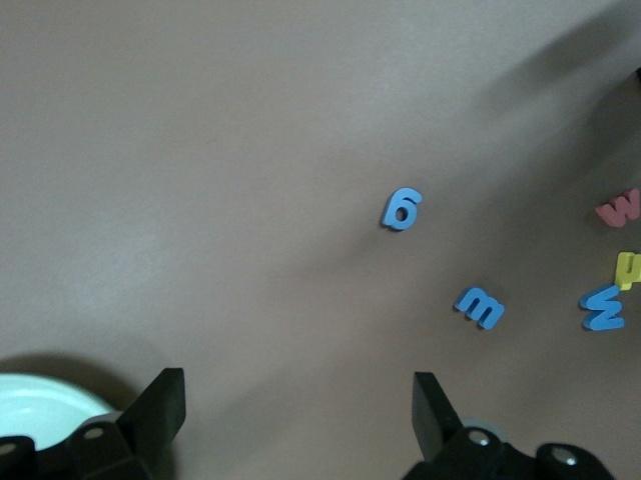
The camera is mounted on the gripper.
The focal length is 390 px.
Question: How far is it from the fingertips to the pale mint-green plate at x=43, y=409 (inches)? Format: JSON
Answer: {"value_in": 10.0}

